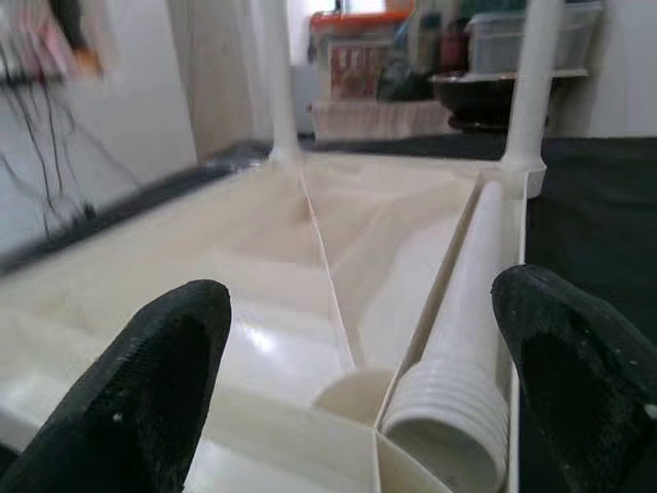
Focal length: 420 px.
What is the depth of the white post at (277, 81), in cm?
58.8
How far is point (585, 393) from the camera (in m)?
0.069
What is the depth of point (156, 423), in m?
0.067
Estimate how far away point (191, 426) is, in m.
0.078
